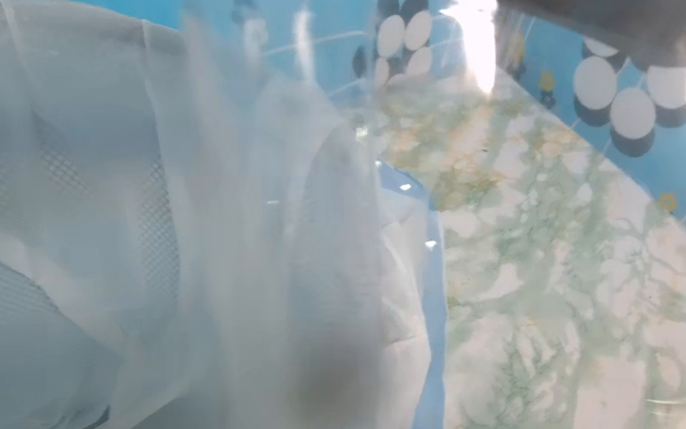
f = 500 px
Question: Depth reading at point (x=57, y=401)? Answer in a sentence.
Answer: From where the picture was taken, point (x=57, y=401) is about 36.4 centimetres away.

Question: Between point (x=151, y=326) and point (x=565, y=234), what's the distance? Answer in a sentence.
Answer: Point (x=151, y=326) and point (x=565, y=234) are 33.8 centimetres apart.

Question: What's the depth of point (x=67, y=254) in this frame? Answer in a sentence.
Answer: The camera sees point (x=67, y=254) at a depth of 29.7 centimetres.

Question: Depth check: which is nearer the camera, point (x=151, y=326) or point (x=524, y=413)? Answer in a sentence.
Answer: Measured from the camera, the closer of point (x=151, y=326) and point (x=524, y=413) is point (x=151, y=326).

Question: Judge whether point (x=78, y=317) lies more than 25 centimetres away from the camera. Answer yes or no.
Answer: yes

